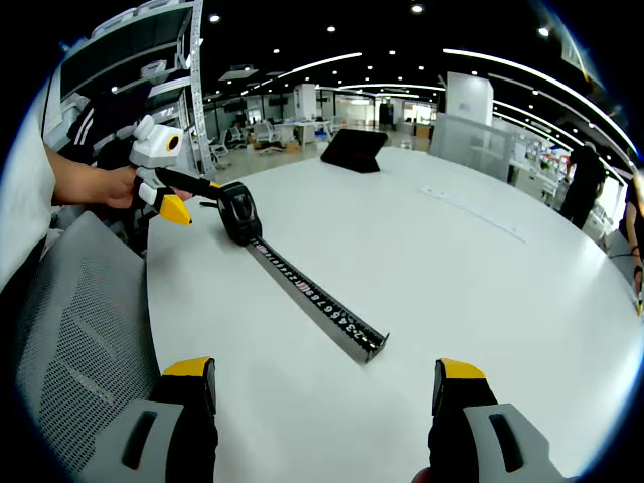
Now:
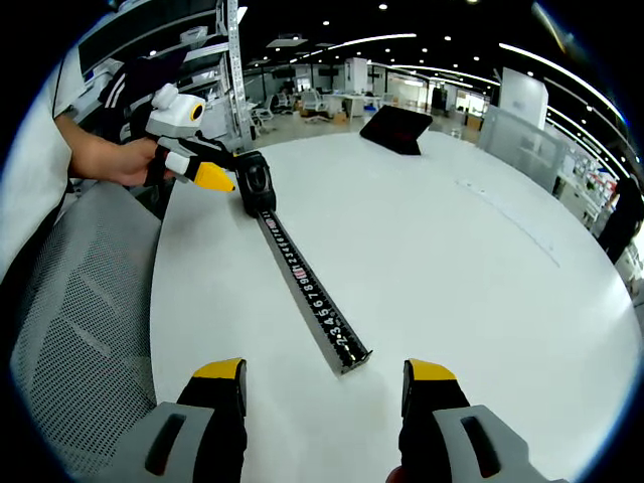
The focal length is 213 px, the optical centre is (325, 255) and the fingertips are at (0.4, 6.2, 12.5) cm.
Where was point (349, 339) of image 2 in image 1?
[365, 331]
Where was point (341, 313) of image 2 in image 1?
[352, 312]
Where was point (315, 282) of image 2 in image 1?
[320, 291]
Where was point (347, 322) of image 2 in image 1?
[359, 318]
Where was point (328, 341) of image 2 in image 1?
[348, 337]
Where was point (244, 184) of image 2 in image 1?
[230, 214]
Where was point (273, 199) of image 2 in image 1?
[258, 227]
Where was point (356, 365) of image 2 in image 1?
[378, 352]
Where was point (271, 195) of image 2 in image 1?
[256, 223]
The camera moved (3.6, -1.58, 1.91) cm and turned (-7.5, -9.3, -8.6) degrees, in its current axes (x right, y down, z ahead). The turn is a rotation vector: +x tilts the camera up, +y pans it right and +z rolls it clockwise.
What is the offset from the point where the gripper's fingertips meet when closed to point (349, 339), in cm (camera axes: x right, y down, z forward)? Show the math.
Same point in image 1: (365, 331)
Lens distortion: small
With the camera's turn undone = (365, 331) rotated by (7.5, 9.3, 8.6) degrees = (390, 311)
Disparity in x = 390 - 349 = 41 px
Pixels from centre = 390 - 325 = 65 px
Depth = (focal length * move right - pixels from centre * move ahead) / disparity = (213 * 3.6 - 65 * 1.91) / 41 = (766.8 - 124.15) / 41 = 642.65 / 41 = 15.7 cm
Right of the camera ~ 1.9 cm
Down from the camera ~ 6.6 cm
From the fingertips = (right, down, depth) - fingertips = (1.9, 6.6, 15.7) - (0.4, 6.2, 12.5) = (1.5, 0.4, 3.2) cm
Would the fingertips close on that exact spot? no
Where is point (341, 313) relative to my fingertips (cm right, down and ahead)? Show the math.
Same point in image 1: (352, 312)
Lens distortion: small
With the camera's turn undone = (352, 312) rotated by (7.5, 9.3, 8.6) degrees = (380, 290)
Disparity in x = 380 - 341 = 39 px
Pixels from centre = 380 - 325 = 55 px
Depth = (focal length * move right - pixels from centre * move ahead) / disparity = (213 * 3.6 - 55 * 1.91) / 39 = (766.8 - 105.05) / 39 = 661.75 / 39 = 17.0 cm
Right of the camera ~ 1.3 cm
Down from the camera ~ 4.8 cm
From the fingertips = (right, down, depth) - fingertips = (1.3, 4.8, 17.0) - (0.4, 6.2, 12.5) = (0.9, -1.4, 4.5) cm
Would the fingertips close on that exact spot? no
